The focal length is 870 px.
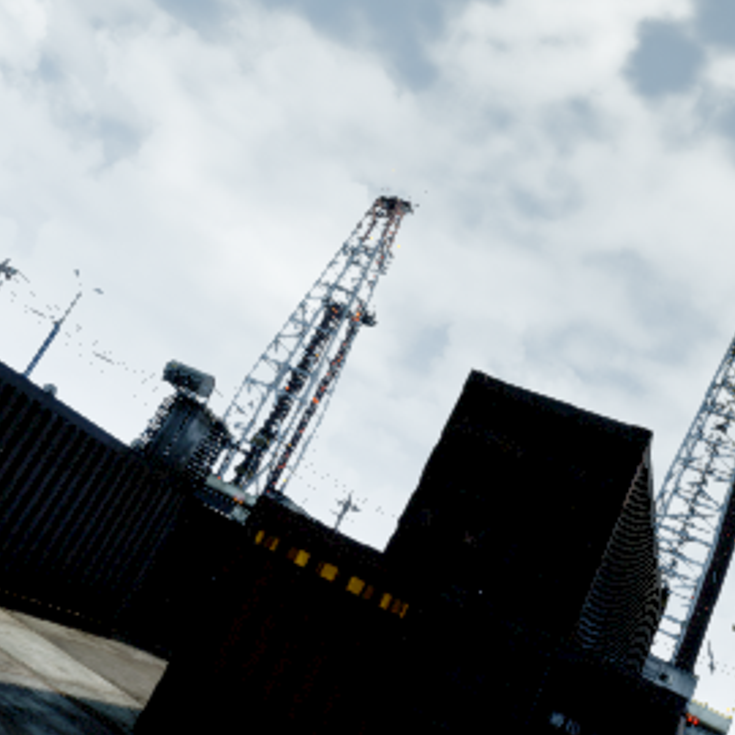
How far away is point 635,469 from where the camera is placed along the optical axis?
36.9 ft

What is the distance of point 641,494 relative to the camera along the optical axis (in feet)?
41.7

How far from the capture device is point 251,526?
426 inches

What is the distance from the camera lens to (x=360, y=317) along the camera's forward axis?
241ft

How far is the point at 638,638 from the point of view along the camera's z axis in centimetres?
1871

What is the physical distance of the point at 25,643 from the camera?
11811 millimetres

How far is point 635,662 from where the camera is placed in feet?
65.2

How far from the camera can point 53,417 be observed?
1307 centimetres
